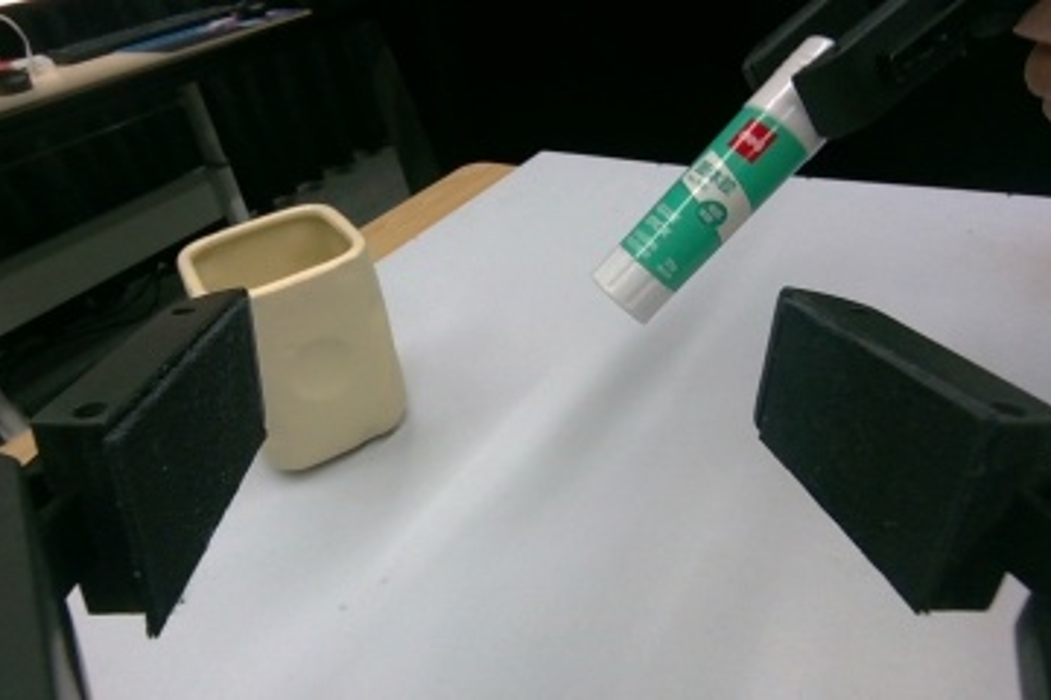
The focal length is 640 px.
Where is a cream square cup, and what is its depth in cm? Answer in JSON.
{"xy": [305, 336], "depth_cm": 28.2}
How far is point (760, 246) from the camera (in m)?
0.43
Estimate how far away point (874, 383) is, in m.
0.08
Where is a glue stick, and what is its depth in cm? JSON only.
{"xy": [707, 182], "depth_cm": 19.3}
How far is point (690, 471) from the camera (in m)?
0.29
